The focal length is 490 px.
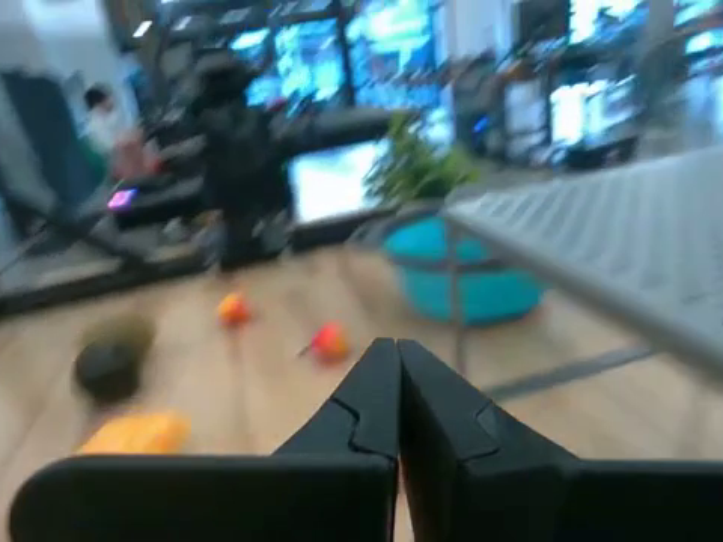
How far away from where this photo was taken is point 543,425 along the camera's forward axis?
1.103 ft

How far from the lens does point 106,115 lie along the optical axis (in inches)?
143.53

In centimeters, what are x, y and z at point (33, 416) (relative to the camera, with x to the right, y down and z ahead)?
(-29.7, 13.2, 43.5)

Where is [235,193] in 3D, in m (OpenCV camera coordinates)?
(-0.180, -0.111, 0.700)

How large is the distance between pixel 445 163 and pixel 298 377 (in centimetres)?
33.7

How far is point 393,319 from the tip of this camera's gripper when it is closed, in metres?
0.399

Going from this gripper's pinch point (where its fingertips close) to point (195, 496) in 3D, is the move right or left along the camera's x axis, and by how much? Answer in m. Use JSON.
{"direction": "left", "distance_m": 0.021}

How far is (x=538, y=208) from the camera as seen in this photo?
28.4 cm

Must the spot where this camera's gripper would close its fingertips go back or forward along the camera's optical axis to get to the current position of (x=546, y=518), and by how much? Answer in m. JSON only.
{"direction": "back", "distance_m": 0.071}

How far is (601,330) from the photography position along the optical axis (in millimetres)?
434

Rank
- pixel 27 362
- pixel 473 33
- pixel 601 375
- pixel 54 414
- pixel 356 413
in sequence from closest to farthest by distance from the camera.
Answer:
pixel 356 413 → pixel 601 375 → pixel 54 414 → pixel 27 362 → pixel 473 33

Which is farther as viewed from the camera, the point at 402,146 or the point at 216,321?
the point at 402,146

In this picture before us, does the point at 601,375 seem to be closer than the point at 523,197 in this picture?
No

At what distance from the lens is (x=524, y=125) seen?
14.813 ft

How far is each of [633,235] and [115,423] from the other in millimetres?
332

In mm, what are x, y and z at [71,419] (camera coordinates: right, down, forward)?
(-255, 131, 424)

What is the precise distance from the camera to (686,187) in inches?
11.11

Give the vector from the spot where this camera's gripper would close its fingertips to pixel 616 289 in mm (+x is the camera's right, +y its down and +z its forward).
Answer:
(85, -12, 72)

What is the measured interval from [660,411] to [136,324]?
18.33 inches

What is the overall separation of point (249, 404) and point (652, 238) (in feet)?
1.047

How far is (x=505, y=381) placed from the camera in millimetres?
388

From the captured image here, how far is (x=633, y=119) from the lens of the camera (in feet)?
14.008

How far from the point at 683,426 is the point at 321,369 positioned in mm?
276

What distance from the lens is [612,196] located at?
0.940 feet

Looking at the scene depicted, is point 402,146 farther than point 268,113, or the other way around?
point 402,146

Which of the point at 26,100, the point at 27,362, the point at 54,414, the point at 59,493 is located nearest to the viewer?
the point at 59,493

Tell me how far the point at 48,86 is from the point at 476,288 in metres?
4.199
